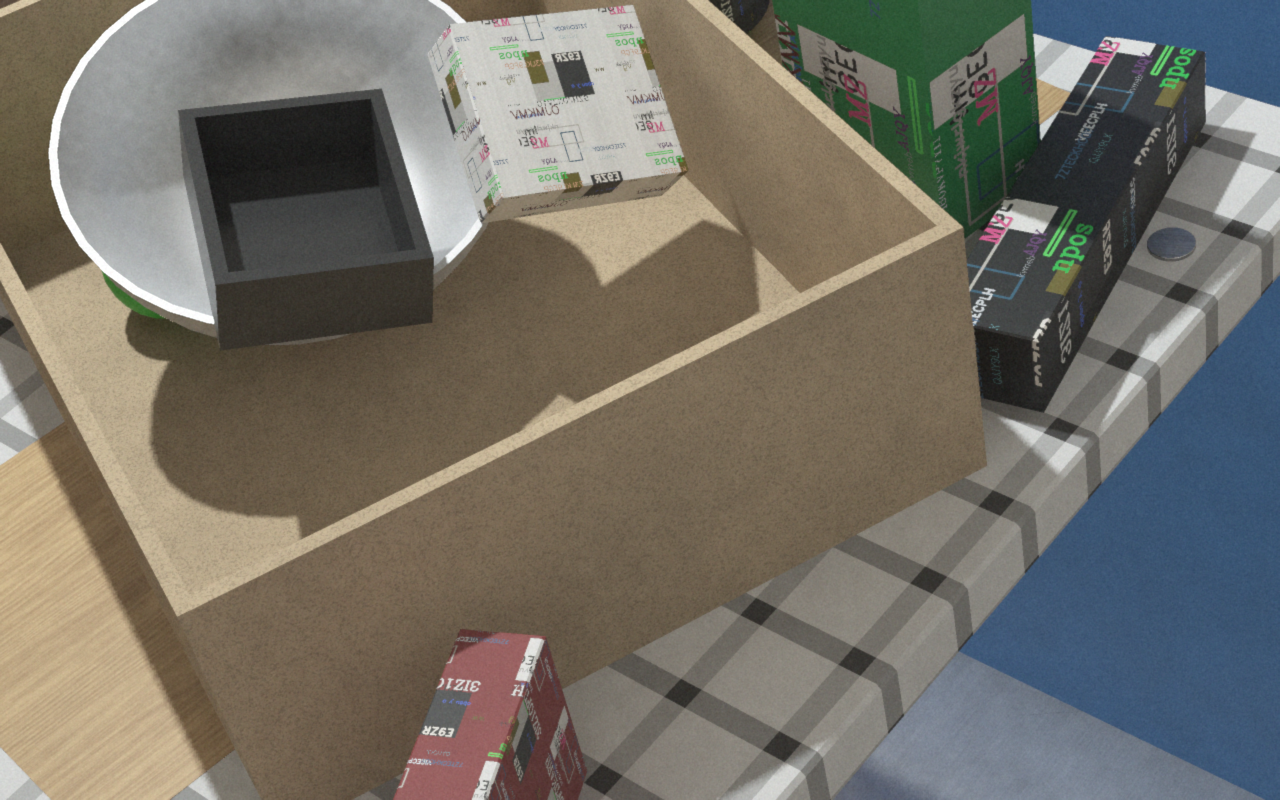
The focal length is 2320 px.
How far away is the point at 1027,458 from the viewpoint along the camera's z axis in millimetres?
893

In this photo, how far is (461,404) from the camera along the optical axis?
0.967 meters

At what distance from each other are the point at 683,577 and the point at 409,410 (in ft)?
0.581

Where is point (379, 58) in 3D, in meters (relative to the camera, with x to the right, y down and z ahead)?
(-0.115, -0.151, 1.023)

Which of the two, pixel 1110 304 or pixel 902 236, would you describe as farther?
pixel 1110 304

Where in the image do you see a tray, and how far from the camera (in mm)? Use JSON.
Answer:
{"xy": [305, 212], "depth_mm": 940}

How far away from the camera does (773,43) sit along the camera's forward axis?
1119 mm

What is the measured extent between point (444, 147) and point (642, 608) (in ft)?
0.863

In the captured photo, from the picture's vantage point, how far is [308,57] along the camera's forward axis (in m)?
1.029

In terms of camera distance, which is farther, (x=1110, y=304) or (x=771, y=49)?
(x=771, y=49)

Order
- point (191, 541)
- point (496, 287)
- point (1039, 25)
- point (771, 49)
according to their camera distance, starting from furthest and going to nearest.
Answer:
1. point (1039, 25)
2. point (771, 49)
3. point (496, 287)
4. point (191, 541)

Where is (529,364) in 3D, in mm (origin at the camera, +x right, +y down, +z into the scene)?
(-47, -15, 977)

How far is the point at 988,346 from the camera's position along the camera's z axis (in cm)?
89.7

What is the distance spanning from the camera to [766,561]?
864 mm

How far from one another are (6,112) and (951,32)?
1.423ft

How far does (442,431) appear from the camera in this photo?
957 mm

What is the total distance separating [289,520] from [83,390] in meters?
0.141

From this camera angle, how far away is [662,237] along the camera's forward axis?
1.023 meters
